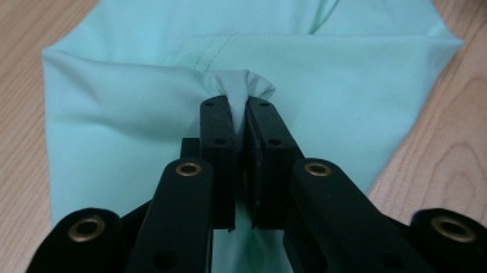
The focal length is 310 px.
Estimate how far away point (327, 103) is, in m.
0.129
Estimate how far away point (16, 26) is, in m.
0.183
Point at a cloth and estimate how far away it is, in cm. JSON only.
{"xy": [307, 30], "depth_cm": 15.7}
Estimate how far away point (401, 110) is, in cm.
12.3
